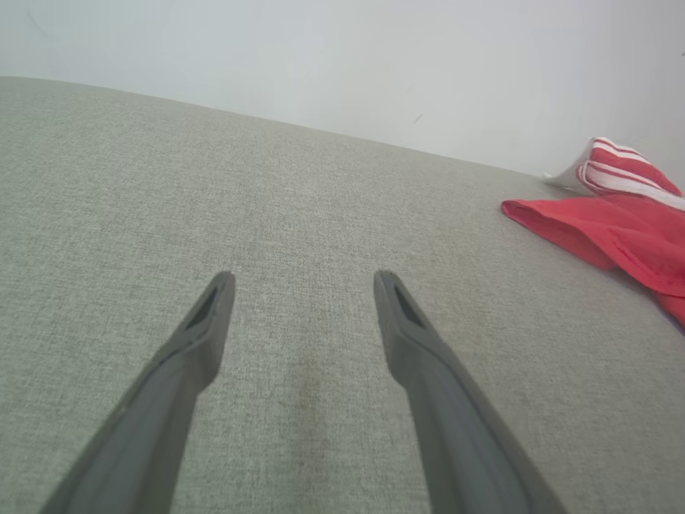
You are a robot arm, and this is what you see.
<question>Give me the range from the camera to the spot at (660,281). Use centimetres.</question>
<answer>27.8 cm.</answer>
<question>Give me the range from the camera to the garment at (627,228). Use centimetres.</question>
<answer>30.9 cm.</answer>
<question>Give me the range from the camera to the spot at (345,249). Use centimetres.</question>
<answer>22.1 cm.</answer>
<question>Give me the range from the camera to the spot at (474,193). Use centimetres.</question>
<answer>35.0 cm.</answer>
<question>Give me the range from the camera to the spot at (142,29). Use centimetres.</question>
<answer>45.7 cm.</answer>
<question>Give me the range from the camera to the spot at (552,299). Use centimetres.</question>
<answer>24.8 cm.</answer>
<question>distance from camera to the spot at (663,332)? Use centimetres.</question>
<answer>25.8 cm.</answer>
